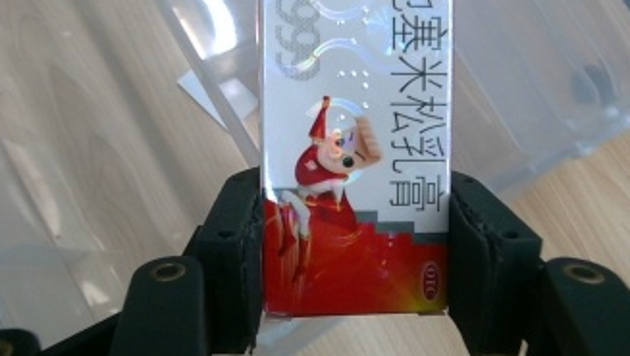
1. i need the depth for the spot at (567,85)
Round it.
Approx. 36 cm
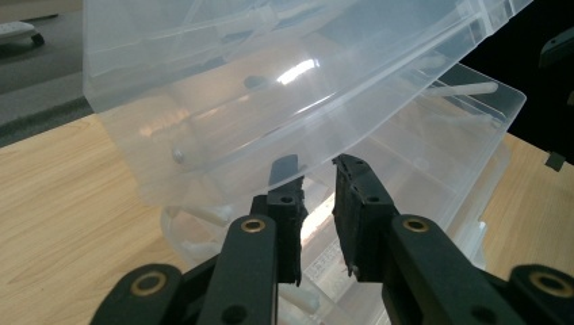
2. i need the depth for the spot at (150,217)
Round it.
Approx. 32 cm
